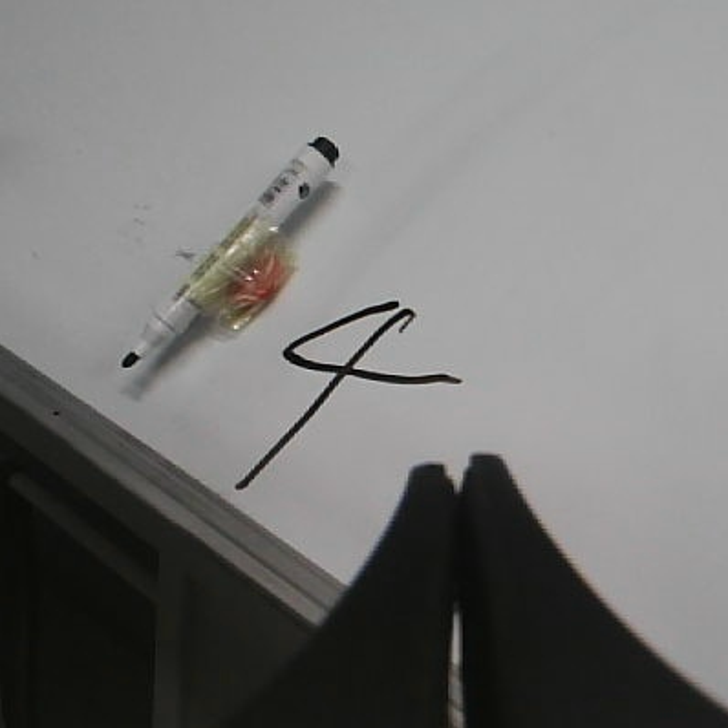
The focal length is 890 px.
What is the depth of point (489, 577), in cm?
8.4
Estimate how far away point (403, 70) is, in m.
0.443
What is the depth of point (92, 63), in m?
0.511
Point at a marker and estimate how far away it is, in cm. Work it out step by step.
Location: (236, 280)
Opposite edges: (217, 246), (271, 295)
Size in pixels = √((271 − 217)² + (295 − 246)²) = 73 px
Physical size ≈ 3.2 cm
Distance from the camera = focal length × physical size ÷ size in pixels = 890 × 3.2 ÷ 73 = 39.0 cm
